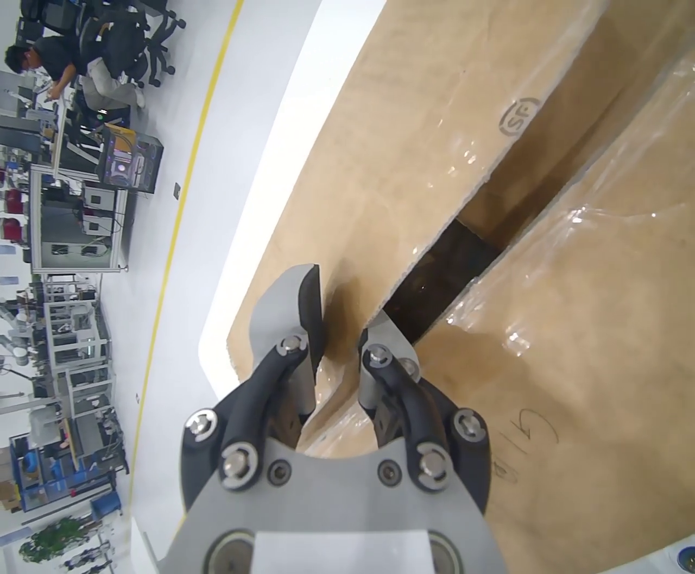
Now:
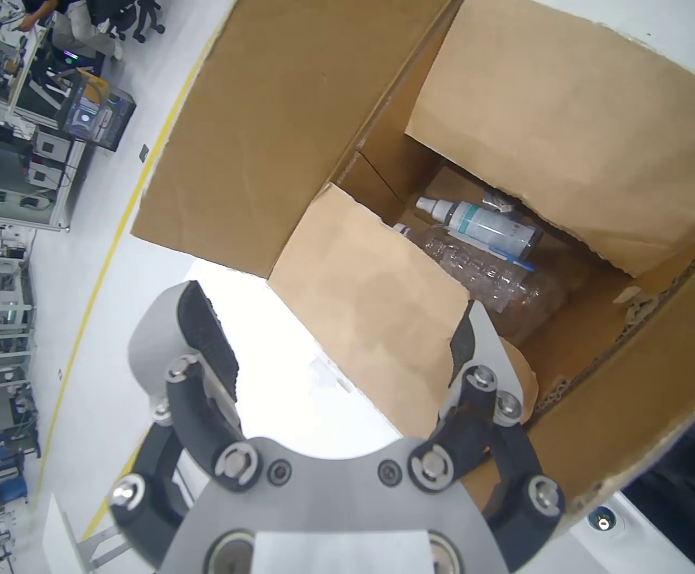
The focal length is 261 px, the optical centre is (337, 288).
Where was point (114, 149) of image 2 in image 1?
[152, 191]
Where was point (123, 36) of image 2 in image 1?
[141, 84]
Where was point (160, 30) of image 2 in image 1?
[171, 71]
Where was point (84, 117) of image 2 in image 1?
[121, 167]
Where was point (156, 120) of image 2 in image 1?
[182, 158]
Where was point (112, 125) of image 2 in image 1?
[146, 170]
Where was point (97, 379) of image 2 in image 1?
[167, 400]
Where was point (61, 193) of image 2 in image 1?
[115, 238]
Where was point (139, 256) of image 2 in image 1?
[187, 286]
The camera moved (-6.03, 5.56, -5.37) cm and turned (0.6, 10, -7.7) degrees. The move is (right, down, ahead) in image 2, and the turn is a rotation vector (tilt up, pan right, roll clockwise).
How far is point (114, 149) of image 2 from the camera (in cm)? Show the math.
Same point in image 1: (152, 191)
Lens distortion: too large to triangulate
Estimated depth ≈ 203.4 cm
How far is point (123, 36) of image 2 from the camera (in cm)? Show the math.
Same point in image 1: (141, 84)
Lens distortion: too large to triangulate
Estimated depth ≈ 204.8 cm
